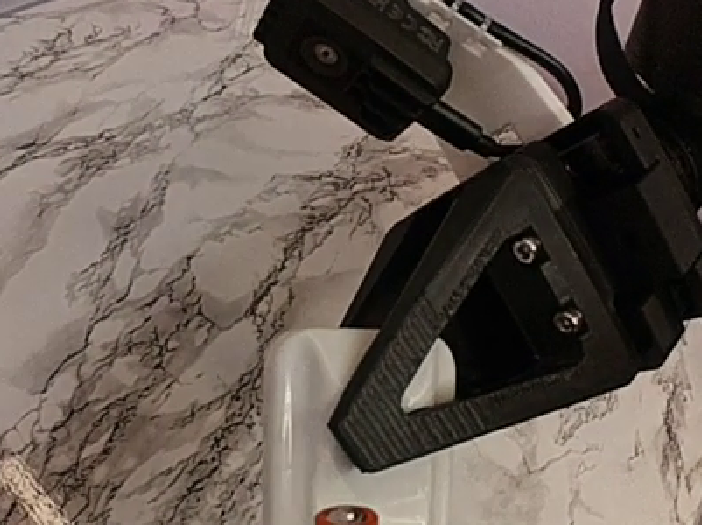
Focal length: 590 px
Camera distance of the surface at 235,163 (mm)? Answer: about 410 mm
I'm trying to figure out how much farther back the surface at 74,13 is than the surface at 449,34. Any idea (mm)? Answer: about 326 mm
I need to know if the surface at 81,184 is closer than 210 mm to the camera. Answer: no
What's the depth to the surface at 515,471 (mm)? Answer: about 313 mm
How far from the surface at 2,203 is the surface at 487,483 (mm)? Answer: about 337 mm
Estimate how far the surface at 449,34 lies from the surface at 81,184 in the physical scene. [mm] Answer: about 281 mm
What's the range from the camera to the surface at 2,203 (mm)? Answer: about 329 mm
